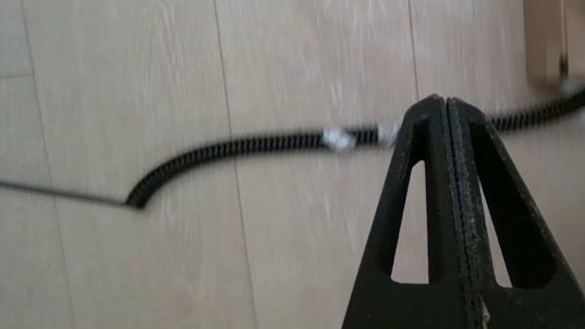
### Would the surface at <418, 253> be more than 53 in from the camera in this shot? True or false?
false

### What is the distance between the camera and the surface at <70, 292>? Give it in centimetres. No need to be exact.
about 70 cm

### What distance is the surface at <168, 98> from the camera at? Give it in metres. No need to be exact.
about 0.65 m

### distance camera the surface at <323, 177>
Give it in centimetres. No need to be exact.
about 64 cm

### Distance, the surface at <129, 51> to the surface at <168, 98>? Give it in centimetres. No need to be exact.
about 7 cm

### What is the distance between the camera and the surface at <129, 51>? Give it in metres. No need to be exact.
about 0.65 m

